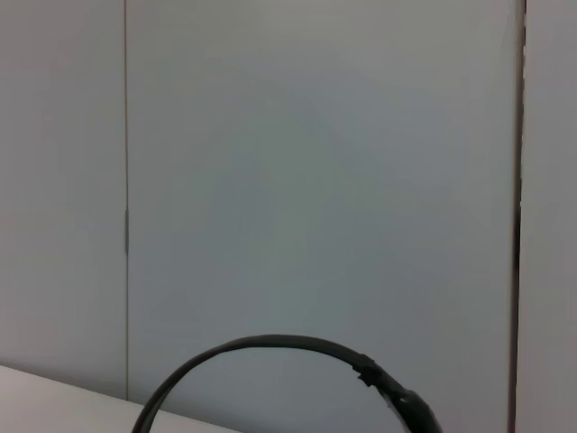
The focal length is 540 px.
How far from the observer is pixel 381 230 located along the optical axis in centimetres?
43.3

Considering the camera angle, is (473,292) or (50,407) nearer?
(473,292)

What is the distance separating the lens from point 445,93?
399 mm

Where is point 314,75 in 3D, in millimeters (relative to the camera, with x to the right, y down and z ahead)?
(17, -120, 462)

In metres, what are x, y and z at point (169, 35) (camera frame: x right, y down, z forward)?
(-0.124, -0.181, 0.548)

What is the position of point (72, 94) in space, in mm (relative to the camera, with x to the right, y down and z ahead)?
(-249, -139, 619)

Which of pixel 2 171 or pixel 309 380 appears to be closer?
pixel 309 380

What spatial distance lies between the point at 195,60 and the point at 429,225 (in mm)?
281

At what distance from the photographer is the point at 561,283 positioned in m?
0.355

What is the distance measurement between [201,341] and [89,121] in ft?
0.898

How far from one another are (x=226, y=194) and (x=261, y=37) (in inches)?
5.76

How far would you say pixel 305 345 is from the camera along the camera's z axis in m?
0.479

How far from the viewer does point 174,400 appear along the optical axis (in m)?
0.563

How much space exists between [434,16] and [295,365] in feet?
1.007

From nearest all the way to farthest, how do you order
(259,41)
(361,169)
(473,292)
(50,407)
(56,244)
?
(473,292) → (361,169) → (259,41) → (50,407) → (56,244)

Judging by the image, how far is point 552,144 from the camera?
0.356 m

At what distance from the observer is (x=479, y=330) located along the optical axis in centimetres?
39.2

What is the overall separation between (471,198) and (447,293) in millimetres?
72

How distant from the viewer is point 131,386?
0.592 meters

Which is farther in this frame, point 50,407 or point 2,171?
point 2,171

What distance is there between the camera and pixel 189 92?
0.538 meters

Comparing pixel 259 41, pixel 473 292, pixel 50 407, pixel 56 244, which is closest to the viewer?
pixel 473 292

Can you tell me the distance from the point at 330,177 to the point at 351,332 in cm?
13.0
